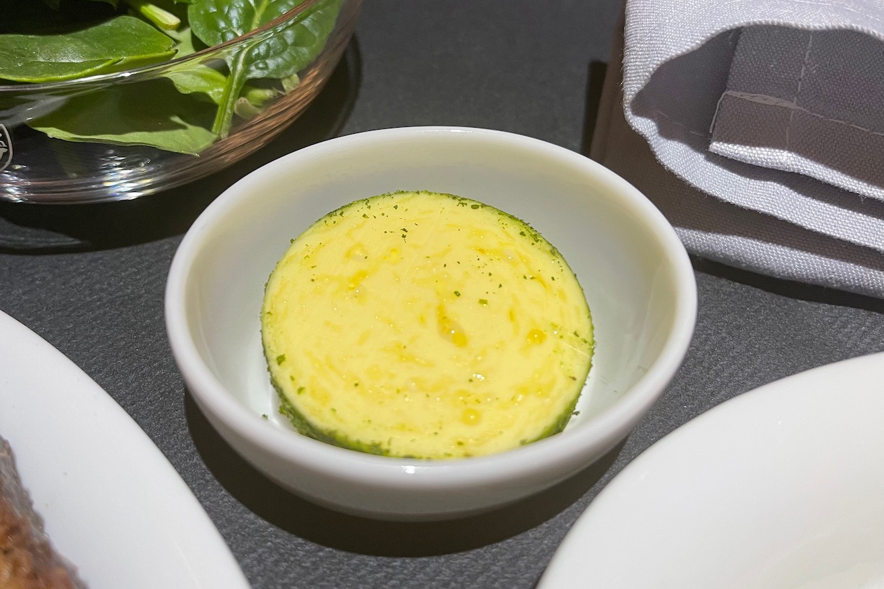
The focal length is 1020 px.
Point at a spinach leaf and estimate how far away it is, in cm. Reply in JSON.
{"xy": [148, 113], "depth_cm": 17.8}
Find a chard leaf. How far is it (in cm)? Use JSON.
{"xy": [60, 53], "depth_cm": 17.6}
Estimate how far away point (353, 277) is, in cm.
15.3
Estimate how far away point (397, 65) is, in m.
0.235
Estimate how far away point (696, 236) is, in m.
0.183
